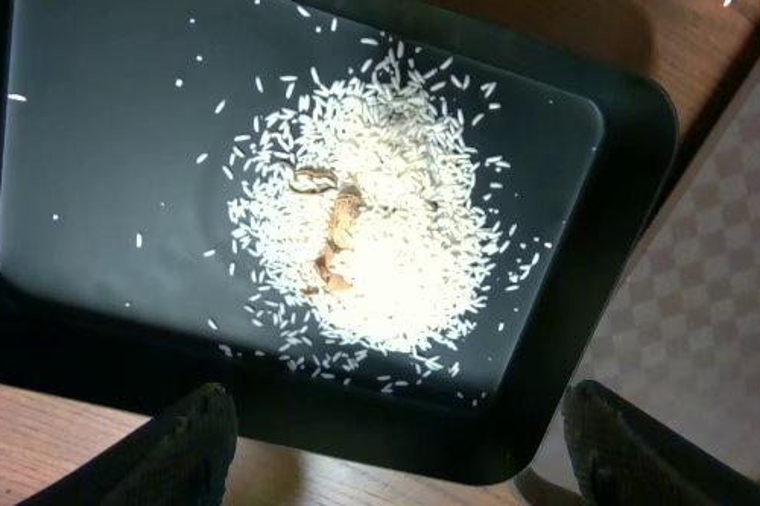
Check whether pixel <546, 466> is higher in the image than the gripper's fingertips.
no
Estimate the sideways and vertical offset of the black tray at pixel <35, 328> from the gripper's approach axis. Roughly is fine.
left by 7 inches, down by 3 inches
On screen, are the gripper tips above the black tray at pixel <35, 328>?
no
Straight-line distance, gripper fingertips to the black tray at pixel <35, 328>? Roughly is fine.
8 inches
